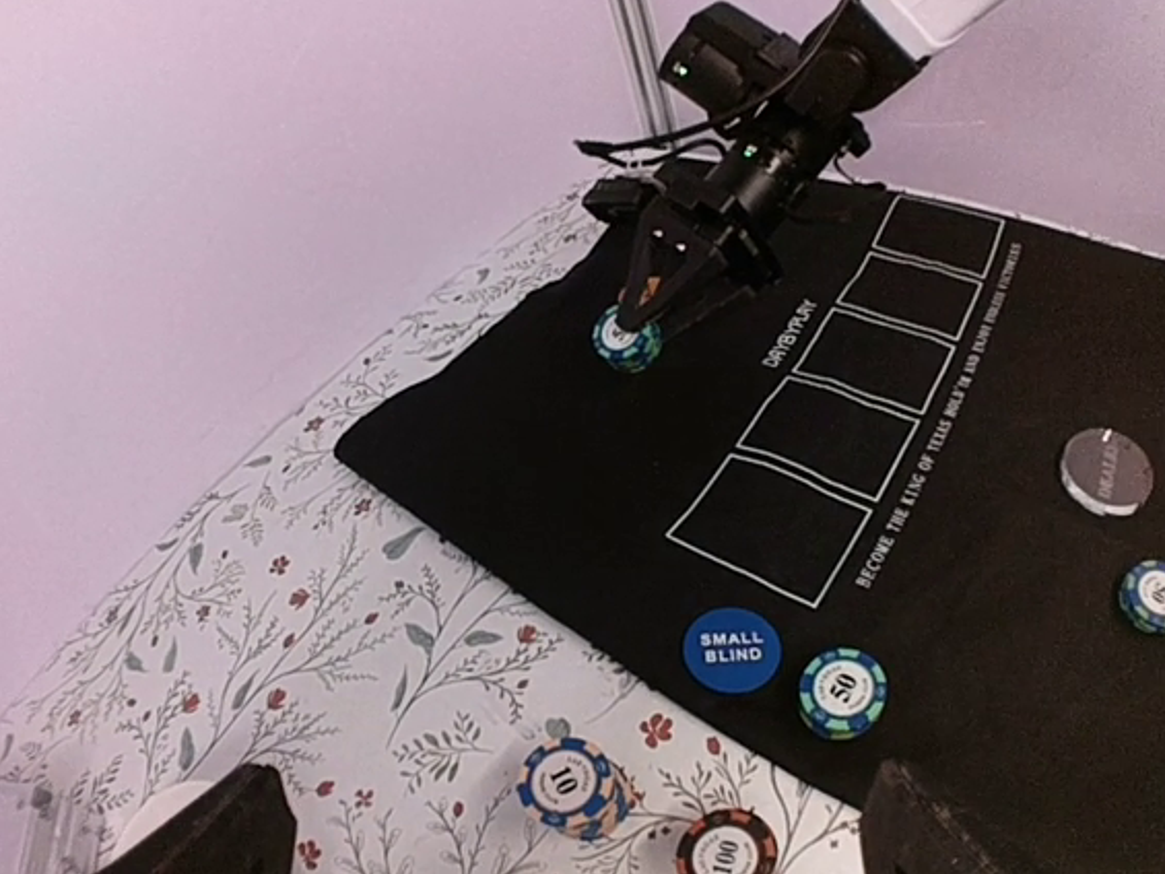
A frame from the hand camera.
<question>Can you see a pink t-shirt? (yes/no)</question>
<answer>no</answer>
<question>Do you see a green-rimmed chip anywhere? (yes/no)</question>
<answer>yes</answer>
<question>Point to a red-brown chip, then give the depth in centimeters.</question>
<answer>726,856, 24.3 centimeters</answer>
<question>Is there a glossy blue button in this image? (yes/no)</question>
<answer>yes</answer>
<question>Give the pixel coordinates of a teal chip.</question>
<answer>1155,594</answer>
